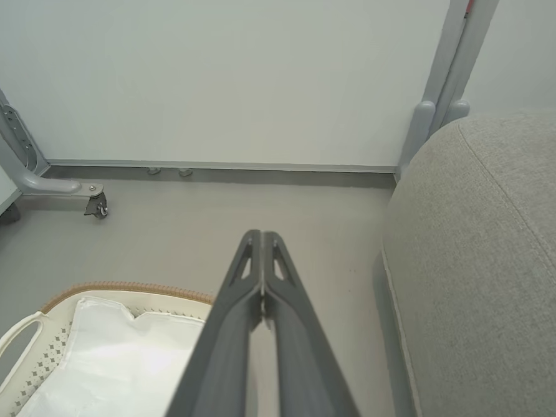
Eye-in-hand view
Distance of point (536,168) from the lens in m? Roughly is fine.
0.29 m

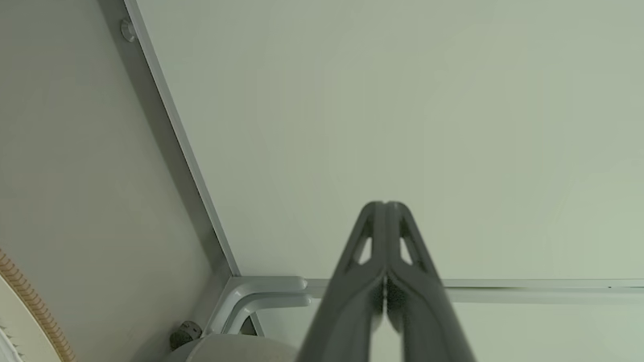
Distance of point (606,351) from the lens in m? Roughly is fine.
0.88 m

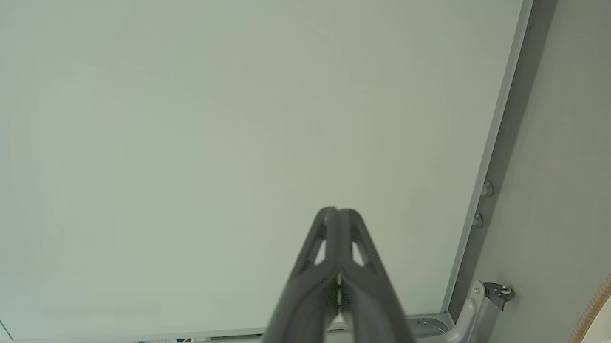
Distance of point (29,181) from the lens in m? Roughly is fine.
0.73 m

